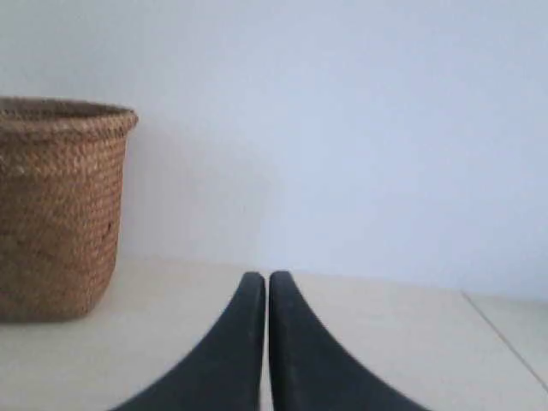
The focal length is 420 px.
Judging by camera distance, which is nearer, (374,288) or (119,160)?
(119,160)

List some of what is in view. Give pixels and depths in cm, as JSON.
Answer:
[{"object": "wicker basket", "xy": [56, 205], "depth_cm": 46.3}]

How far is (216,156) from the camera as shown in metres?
0.65

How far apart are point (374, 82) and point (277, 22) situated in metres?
0.16

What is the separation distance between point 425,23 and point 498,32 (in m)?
0.10

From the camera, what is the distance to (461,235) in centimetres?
68.9

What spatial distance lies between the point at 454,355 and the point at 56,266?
49.1 cm

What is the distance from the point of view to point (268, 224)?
685mm

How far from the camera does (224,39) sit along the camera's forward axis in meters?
0.60

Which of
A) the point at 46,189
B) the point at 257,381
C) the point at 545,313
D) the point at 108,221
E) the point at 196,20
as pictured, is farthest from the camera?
the point at 545,313

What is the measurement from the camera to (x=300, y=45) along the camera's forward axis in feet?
1.98

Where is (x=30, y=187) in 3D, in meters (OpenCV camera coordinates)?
(-0.250, 0.001, 0.440)

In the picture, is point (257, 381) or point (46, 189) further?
point (46, 189)

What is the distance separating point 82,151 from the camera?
18.20 inches

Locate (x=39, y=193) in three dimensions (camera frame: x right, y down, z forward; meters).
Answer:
(-0.245, 0.007, 0.448)

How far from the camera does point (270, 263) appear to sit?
27.75 inches

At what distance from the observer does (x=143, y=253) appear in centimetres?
70.0

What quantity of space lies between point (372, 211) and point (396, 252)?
8.4cm
